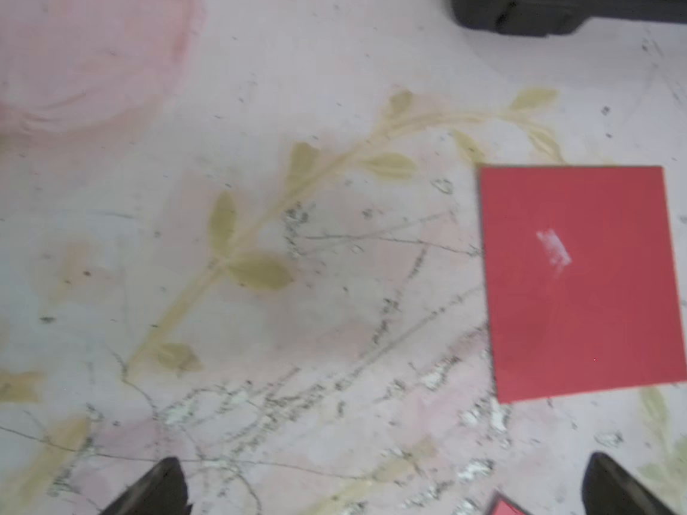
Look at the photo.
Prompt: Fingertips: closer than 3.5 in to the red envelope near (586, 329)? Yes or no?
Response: no

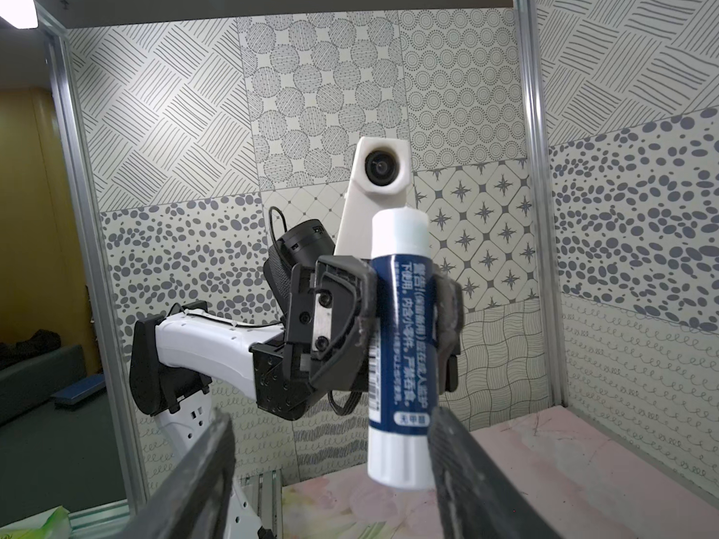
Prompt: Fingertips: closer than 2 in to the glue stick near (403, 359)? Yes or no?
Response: yes

